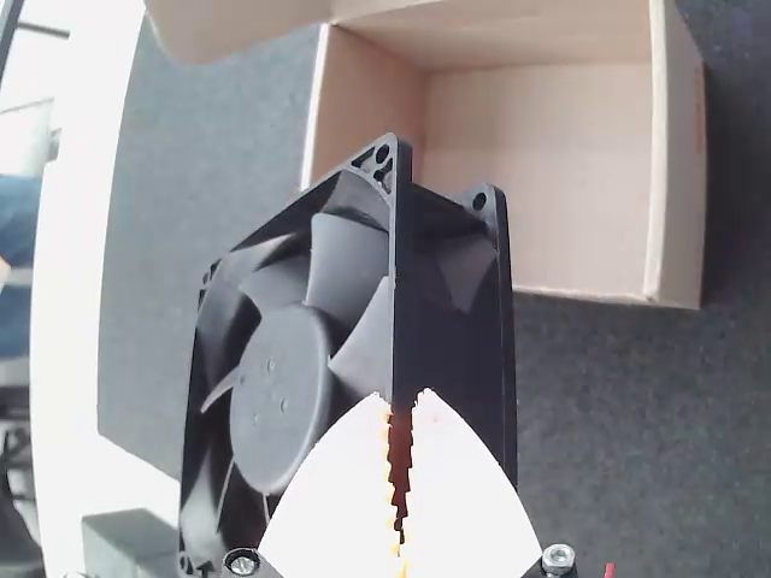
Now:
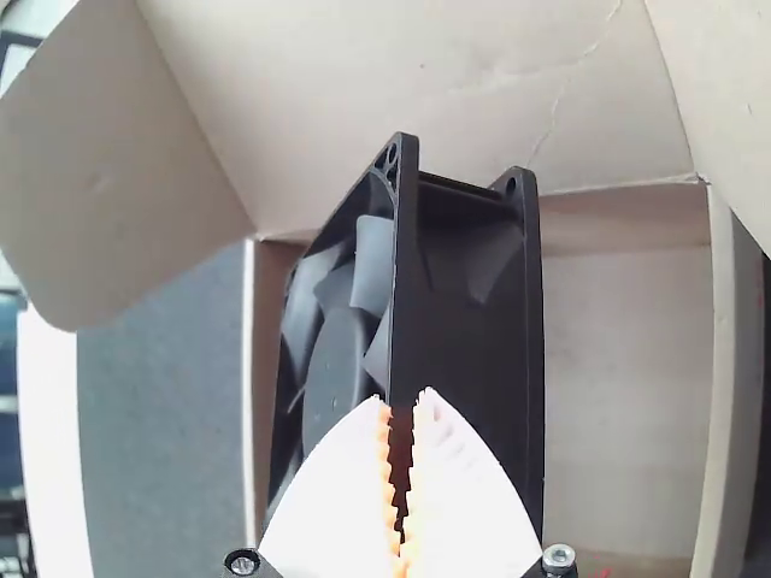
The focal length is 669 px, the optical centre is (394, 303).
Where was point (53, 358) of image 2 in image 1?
[83, 194]
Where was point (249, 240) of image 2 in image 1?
[324, 23]
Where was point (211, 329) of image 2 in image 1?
[256, 138]
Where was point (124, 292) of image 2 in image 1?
[235, 38]
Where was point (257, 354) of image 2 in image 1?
[323, 103]
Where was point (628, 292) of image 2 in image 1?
[605, 92]
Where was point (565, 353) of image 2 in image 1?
[556, 134]
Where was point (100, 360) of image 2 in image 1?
[137, 184]
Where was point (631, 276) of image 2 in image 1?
[608, 81]
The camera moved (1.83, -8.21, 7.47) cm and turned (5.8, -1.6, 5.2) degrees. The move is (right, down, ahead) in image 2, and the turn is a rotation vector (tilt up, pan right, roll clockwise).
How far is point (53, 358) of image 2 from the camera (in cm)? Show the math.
Same point in image 1: (83, 194)
Lens distortion: too large to triangulate
Estimated depth ≈ 61.5 cm
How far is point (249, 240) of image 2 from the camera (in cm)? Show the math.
Same point in image 1: (324, 23)
Lens distortion: too large to triangulate
Estimated depth ≈ 24.5 cm
